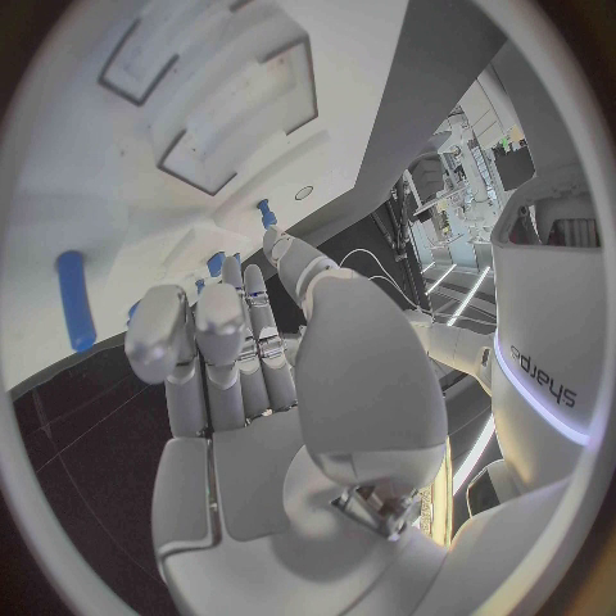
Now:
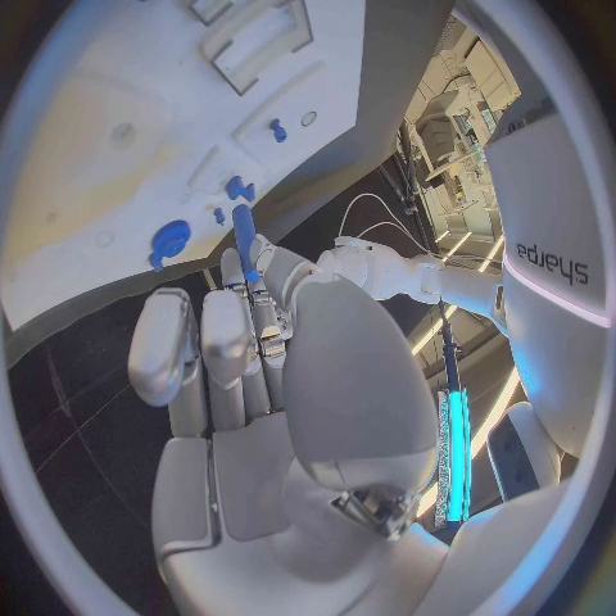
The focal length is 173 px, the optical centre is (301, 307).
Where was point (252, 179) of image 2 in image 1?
[237, 249]
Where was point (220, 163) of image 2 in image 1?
[198, 245]
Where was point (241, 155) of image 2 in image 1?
[224, 234]
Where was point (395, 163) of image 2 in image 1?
[388, 209]
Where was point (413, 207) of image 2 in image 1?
[403, 254]
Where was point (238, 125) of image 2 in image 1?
[217, 209]
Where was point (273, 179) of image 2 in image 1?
[261, 243]
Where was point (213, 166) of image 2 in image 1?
[191, 248]
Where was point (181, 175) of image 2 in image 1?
[154, 261]
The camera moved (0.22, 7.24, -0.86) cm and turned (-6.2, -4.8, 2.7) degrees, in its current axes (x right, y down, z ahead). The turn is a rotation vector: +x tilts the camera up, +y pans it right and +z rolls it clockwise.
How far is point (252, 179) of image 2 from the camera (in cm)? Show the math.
Match in image 1: (237, 249)
Lens distortion: too large to triangulate
Estimated depth ≈ 22.8 cm
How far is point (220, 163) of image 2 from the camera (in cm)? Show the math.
Match in image 1: (198, 245)
Lens distortion: too large to triangulate
Estimated depth ≈ 16.1 cm
